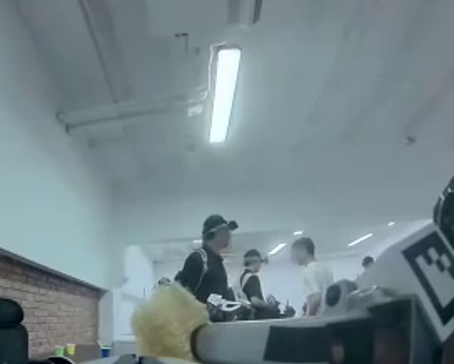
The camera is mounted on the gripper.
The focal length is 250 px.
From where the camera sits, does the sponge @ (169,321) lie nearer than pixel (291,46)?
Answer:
yes
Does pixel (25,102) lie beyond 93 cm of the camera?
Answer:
yes
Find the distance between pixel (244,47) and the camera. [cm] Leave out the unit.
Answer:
250.0
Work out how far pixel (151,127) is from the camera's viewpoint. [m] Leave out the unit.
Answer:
3.007
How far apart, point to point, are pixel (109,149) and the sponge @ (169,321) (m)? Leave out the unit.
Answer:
3.378
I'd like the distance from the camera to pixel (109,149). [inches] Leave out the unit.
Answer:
122.9
